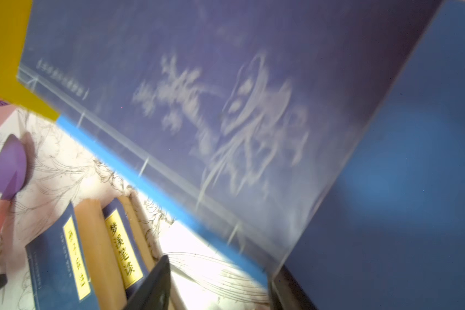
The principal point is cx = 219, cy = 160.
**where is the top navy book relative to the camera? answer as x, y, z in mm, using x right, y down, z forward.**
(6, -25, 78)

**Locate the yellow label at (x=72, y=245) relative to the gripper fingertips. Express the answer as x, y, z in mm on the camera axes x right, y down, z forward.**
(-185, 53, 145)

